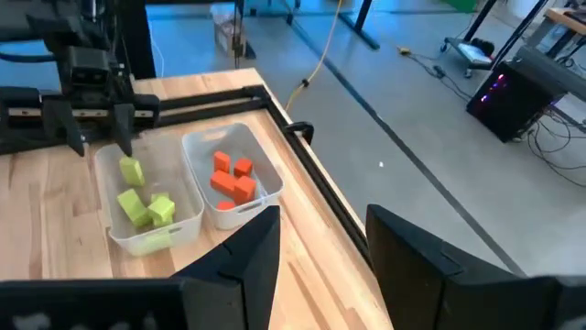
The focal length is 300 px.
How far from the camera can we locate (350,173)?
1.95 metres

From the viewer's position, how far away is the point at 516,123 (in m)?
2.52

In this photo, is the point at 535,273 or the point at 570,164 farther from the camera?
the point at 570,164

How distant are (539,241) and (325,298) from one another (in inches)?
82.68

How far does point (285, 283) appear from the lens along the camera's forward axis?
51.5 centimetres

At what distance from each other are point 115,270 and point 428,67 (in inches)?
136.98

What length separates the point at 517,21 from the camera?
3.84 metres

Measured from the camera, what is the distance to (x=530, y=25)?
9.992 ft

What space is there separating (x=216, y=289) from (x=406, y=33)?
427.4 centimetres

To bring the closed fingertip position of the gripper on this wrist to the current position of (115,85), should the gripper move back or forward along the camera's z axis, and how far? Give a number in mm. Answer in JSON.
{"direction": "forward", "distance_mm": 320}

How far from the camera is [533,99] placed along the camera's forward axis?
237.8 cm

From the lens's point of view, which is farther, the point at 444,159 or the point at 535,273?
the point at 444,159

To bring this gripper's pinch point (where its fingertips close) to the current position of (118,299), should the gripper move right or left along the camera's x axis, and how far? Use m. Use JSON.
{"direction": "left", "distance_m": 0.032}

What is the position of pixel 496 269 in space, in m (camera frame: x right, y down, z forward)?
(0.040, 0.021, 0.060)

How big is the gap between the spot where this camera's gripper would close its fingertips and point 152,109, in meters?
0.46

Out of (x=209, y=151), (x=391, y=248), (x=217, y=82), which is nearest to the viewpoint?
(x=391, y=248)

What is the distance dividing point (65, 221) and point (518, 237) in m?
2.33

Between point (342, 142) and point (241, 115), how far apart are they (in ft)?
4.71

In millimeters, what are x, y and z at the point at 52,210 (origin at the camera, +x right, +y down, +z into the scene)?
(-432, 78, 515)

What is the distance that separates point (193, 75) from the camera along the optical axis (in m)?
0.84

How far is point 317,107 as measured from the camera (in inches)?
92.14

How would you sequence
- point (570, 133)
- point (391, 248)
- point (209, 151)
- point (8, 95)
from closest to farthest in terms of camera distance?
point (391, 248), point (8, 95), point (209, 151), point (570, 133)

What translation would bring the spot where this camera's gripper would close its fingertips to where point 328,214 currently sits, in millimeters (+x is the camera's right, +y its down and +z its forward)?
(50, 85, 518)

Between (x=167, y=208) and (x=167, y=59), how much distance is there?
85.99 inches

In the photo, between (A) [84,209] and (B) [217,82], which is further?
(B) [217,82]

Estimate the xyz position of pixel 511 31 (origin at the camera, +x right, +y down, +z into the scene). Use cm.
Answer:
(284.1, -179.9, 394.9)

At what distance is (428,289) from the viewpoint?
64 mm
